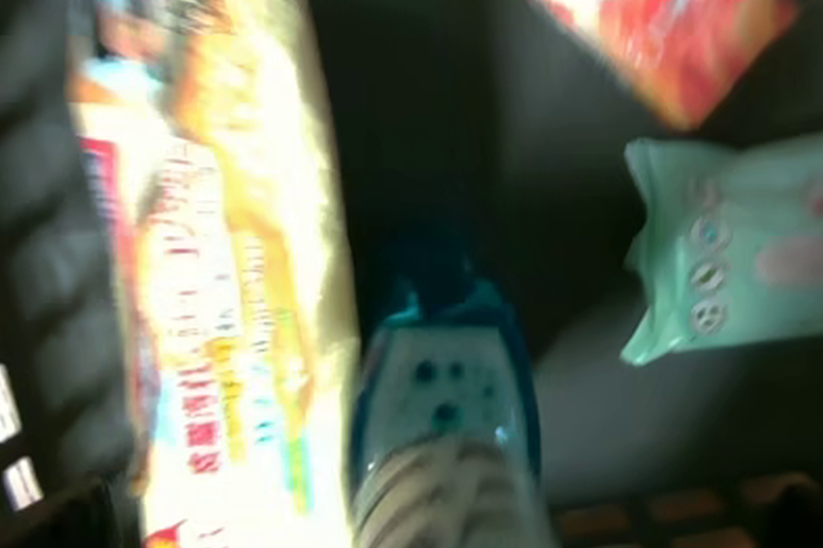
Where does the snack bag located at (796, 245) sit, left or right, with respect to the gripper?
right

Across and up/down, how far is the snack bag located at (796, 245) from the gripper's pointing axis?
12.7 centimeters right, 2.2 centimeters down

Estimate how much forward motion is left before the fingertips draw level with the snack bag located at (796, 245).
approx. 14.9 centimeters

